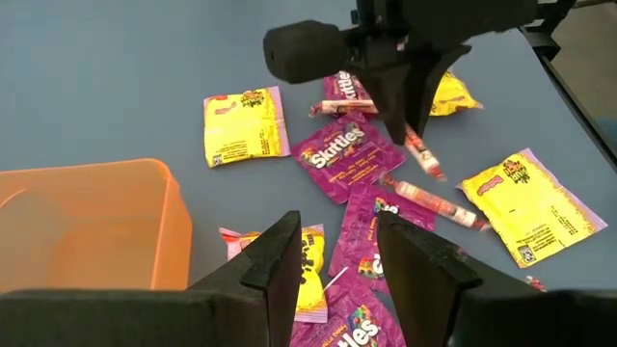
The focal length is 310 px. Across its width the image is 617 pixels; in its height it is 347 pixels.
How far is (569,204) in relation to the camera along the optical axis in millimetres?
251

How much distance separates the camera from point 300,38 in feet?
0.59

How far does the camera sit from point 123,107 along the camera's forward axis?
322mm

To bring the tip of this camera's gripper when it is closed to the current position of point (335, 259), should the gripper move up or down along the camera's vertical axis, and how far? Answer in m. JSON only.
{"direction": "down", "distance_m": 0.044}

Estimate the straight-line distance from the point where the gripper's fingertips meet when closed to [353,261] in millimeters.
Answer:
135

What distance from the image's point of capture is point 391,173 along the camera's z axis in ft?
0.91

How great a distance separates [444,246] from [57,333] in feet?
0.24

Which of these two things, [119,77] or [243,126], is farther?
[119,77]

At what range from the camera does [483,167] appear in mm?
280

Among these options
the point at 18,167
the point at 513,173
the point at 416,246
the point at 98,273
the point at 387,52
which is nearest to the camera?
the point at 416,246

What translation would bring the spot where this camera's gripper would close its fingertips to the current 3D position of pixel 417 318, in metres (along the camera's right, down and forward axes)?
(0.016, 0.015, -0.034)

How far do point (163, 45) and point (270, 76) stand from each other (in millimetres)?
143

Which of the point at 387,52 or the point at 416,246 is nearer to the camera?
the point at 416,246

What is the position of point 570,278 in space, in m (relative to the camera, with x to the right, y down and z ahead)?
(0.193, 0.075, 0.229)

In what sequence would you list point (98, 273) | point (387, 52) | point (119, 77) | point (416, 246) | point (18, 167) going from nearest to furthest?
point (416, 246) → point (387, 52) → point (98, 273) → point (18, 167) → point (119, 77)

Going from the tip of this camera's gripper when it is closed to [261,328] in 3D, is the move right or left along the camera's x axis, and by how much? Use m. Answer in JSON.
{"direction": "left", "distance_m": 0.019}

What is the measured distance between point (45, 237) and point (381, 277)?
0.844 feet

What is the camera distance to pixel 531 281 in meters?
0.23

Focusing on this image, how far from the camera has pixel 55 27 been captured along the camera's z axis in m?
0.39

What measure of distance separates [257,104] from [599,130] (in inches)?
13.09

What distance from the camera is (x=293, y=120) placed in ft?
1.01

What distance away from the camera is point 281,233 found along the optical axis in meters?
0.09

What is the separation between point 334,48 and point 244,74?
185mm

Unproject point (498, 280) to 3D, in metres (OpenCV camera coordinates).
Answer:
(0.037, 0.020, 0.061)

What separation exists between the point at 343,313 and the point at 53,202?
22.4 centimetres

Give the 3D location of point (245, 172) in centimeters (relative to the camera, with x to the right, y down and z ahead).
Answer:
(-5.8, -0.4, 28.0)

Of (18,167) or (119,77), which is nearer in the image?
(18,167)
